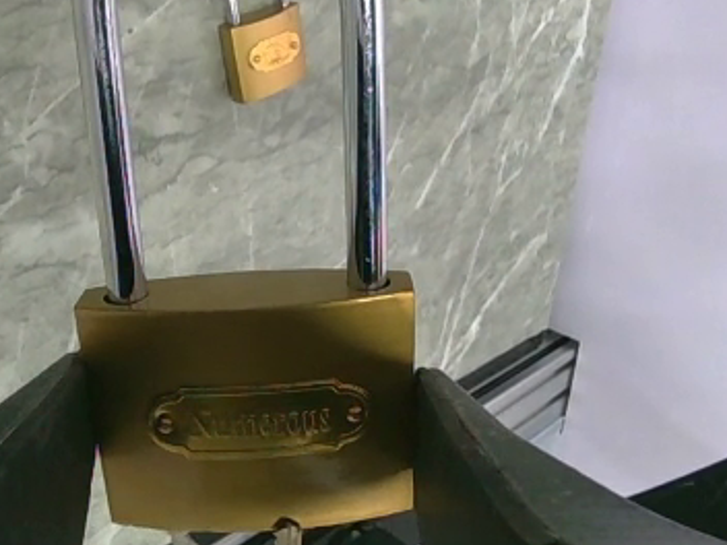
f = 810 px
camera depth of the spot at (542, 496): 8.7 centimetres
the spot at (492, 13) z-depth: 45.1 centimetres
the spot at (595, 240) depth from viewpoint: 65.4 centimetres
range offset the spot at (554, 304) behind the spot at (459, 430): 58.3 centimetres
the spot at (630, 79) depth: 60.2 centimetres
